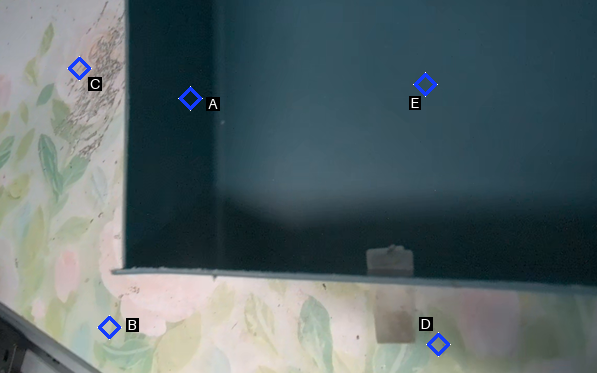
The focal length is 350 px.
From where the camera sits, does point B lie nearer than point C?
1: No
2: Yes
2
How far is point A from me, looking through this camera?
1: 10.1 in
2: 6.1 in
2
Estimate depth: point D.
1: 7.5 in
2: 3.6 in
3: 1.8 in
1
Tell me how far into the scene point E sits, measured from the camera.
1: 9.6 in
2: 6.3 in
2
